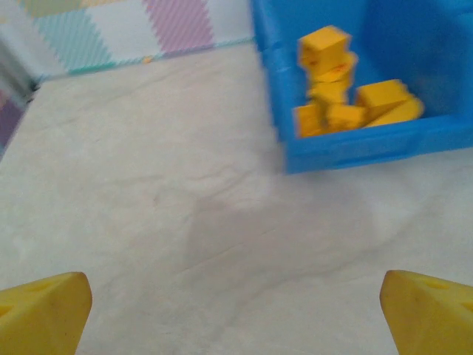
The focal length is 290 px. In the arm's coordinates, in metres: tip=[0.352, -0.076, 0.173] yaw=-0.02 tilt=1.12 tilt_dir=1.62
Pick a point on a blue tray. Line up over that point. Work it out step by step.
Blue tray: at (416, 42)
Spot straight below the gripper: (261, 351)
Offset right in the image ≈ 0.167 m
Offset up in the image ≈ 0.237 m
Image right, in the arm's axes = (cos(yaw), sin(yaw)) = (cos(-0.02), sin(-0.02)) = (1.000, -0.020)
Image up, in the arm's axes = (-sin(yaw), cos(yaw)) = (0.020, 1.000)
Move = offset right × image right + offset up × image up = 0.167 × (1.000, -0.020) + 0.237 × (0.020, 1.000) = (0.172, 0.234) m
Goal = tip + move = (0.352, -0.076) + (0.172, 0.234) = (0.524, 0.158) m
Distance to move = √(0.172² + 0.234²) = 0.290 m
Lined up to begin with (within 0.02 m)? 0.290 ≥ 0.02, so no
